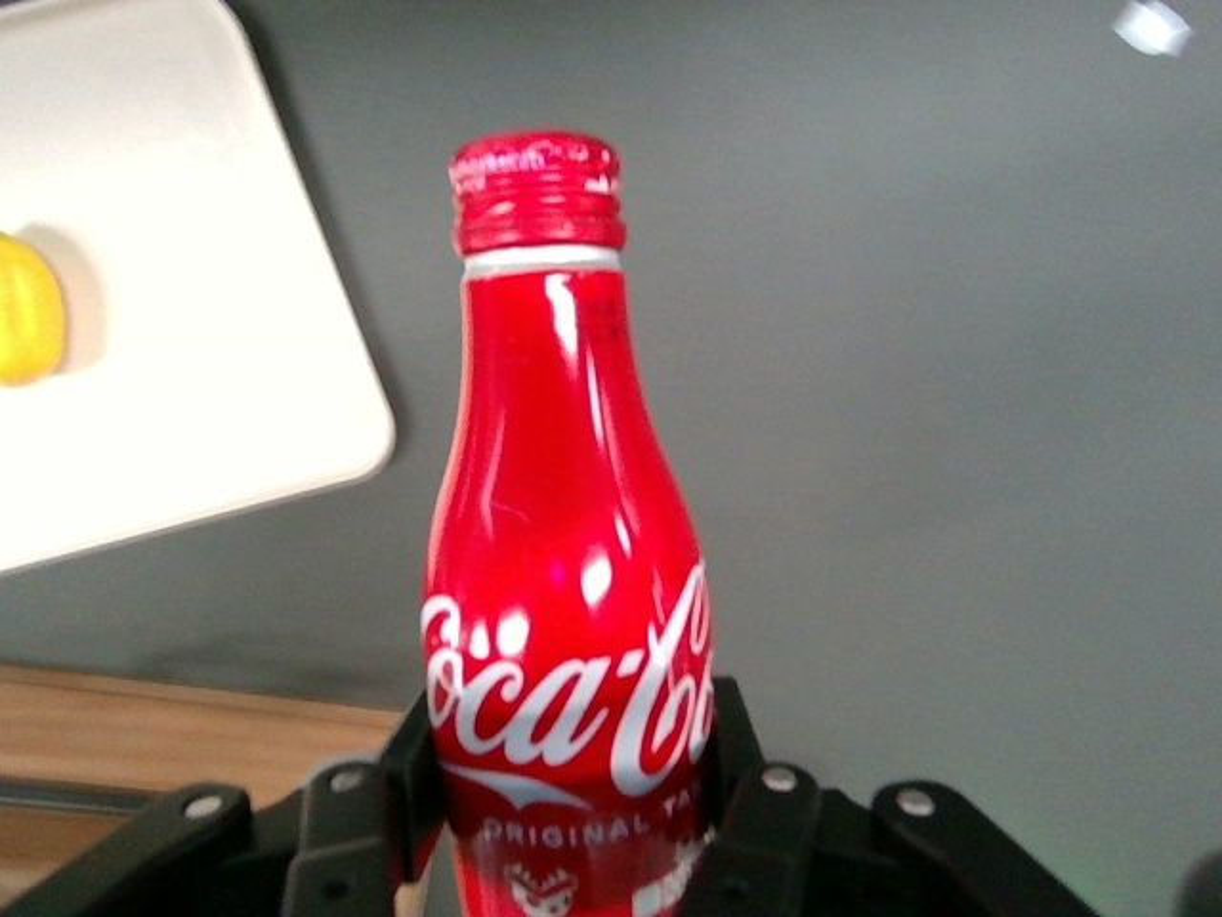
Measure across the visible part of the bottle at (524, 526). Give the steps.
True size ~ 4.2 cm
Endpoints: (432, 530), (690, 521)
Size in pixels = sqrt((690 - 432)**2 + (530 - 521)**2) = 258 px
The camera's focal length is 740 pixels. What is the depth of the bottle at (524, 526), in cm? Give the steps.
Depth = focal length * true size / size in pixels = 740 * 4.2 / 258 = 12.0 cm
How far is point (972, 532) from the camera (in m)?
0.492
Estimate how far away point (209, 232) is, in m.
0.392
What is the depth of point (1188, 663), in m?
0.547
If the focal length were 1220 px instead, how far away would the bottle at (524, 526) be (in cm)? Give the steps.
Depth = focal length * true size / size in pixels = 1220 * 4.2 / 258 = 19.9 cm
